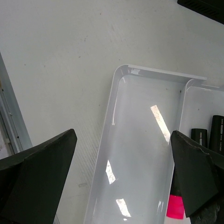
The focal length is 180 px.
Distance, please: fingertips to the pink highlighter at column 175, row 207. Report lengths in inches.
Answer: Distance is 6.9 inches.
